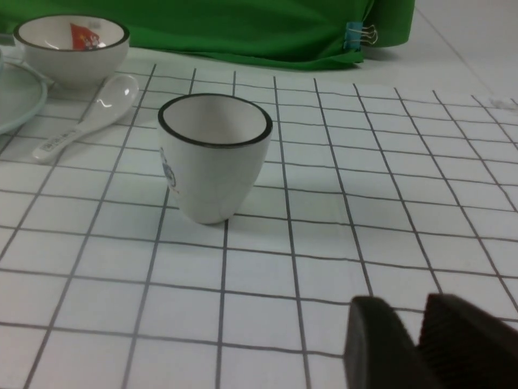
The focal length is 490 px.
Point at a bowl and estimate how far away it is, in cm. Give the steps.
Position in the image: (70, 61)
Edge pixels: (22, 51), (127, 51)
Apparent size = 127 − 22 = 105 px
Actual size ≈ 9.8 cm
Distance from the camera = focal length × actual size ÷ apparent size = 490 × 9.8 ÷ 105 = 45.7 cm
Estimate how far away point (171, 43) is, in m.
0.618
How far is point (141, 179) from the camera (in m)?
0.393
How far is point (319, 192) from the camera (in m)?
0.399
